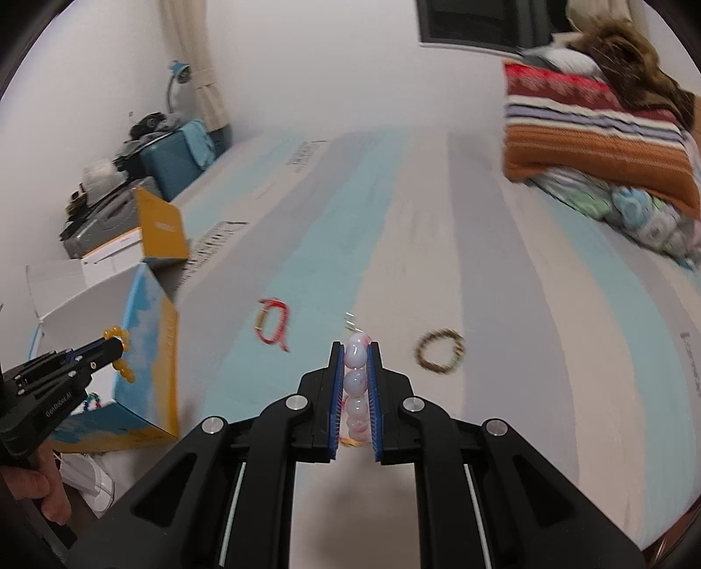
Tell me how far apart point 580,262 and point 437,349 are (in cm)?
37.8

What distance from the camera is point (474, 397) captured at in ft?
0.842

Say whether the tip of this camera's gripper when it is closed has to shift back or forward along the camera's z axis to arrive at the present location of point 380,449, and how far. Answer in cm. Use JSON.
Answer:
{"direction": "back", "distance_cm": 6.8}

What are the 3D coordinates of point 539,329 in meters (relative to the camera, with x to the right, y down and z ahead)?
(0.248, 0.060, 0.307)

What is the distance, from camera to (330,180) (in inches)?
29.06

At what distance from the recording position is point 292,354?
31.8 cm

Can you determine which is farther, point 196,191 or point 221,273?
point 196,191

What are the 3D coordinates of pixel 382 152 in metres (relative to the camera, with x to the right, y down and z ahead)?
(0.083, -0.453, 0.843)

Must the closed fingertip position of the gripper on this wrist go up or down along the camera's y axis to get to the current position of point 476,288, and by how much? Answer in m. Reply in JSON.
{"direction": "up", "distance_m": 0.032}

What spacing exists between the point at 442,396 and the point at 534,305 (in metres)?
0.207

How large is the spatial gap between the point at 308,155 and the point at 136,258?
2.234 ft

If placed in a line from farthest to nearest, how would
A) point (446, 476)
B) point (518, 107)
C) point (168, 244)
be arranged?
point (518, 107)
point (168, 244)
point (446, 476)

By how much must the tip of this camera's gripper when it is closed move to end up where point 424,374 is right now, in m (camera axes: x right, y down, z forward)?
(0.073, 0.063, 0.156)

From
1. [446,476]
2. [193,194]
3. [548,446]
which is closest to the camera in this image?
[446,476]

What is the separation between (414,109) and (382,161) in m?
0.391

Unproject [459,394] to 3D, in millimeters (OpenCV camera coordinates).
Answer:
(110, 118, 262)

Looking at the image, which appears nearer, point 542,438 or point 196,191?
point 542,438

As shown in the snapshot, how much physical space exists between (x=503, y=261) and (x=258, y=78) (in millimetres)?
1257

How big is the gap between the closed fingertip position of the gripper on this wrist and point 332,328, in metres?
0.218

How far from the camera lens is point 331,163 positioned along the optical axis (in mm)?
829

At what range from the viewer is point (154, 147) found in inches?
29.55

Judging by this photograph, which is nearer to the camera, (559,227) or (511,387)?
(511,387)

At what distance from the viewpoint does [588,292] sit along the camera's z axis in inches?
13.40

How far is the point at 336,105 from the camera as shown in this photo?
974 mm

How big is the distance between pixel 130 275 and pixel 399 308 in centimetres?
40.9

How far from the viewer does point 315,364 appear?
306 millimetres

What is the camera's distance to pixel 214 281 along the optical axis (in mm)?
442
